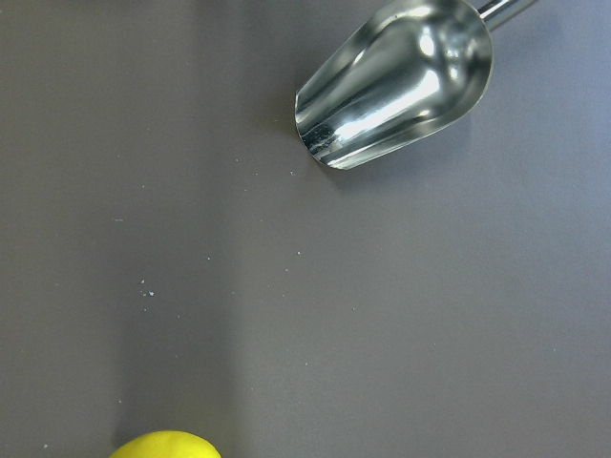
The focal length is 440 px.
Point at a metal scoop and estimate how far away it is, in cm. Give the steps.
Position in the image: (397, 86)
Edge pixels: (369, 18), (459, 117)
Span in pixels = sqrt((459 - 369)**2 + (117 - 18)**2) = 134 px
Real span ~ 9.7 cm
Depth = focal length * real span / span in pixels = 440 * 9.7 / 134 = 31.9 cm
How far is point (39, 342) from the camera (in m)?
0.339
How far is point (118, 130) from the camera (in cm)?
34.3
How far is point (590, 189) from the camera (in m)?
0.358
